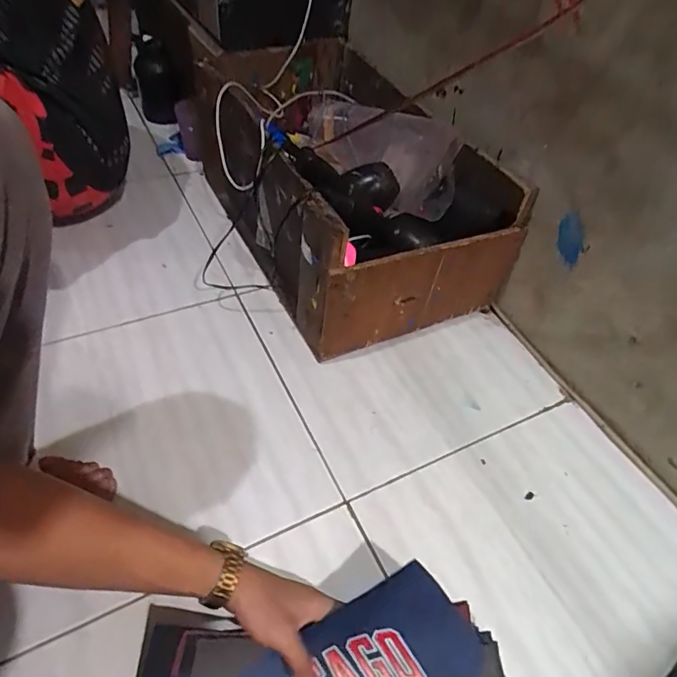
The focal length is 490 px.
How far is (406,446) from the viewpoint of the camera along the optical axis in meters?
0.662

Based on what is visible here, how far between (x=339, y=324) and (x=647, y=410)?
434 mm

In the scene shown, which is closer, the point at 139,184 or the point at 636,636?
the point at 636,636

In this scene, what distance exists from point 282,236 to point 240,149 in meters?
0.182

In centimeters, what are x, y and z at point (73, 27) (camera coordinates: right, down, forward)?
(-39.8, -46.7, 73.6)

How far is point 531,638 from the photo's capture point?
1.720 feet

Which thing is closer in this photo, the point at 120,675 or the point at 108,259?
the point at 120,675

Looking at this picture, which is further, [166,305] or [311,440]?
[166,305]

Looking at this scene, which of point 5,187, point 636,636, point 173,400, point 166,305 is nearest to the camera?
point 5,187

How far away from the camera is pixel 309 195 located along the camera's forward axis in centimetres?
63.7

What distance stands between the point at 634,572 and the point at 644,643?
7.6 cm

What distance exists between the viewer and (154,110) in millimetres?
1202

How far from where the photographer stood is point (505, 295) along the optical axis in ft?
2.716

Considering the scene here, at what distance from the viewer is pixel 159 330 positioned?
768 mm

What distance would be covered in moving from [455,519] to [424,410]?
15.6 centimetres

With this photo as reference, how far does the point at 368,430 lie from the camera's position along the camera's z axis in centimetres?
68.0

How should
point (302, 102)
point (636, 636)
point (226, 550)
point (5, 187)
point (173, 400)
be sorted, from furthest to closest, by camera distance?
point (302, 102), point (173, 400), point (636, 636), point (226, 550), point (5, 187)

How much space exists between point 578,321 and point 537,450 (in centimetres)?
20.2

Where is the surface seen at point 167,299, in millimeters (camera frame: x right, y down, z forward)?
(-284, -64, 814)

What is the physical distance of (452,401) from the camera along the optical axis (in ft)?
2.362

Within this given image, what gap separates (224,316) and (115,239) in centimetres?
28.9

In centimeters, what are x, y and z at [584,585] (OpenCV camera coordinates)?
(28.3, 28.5, 56.5)

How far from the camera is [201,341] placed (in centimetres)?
76.2
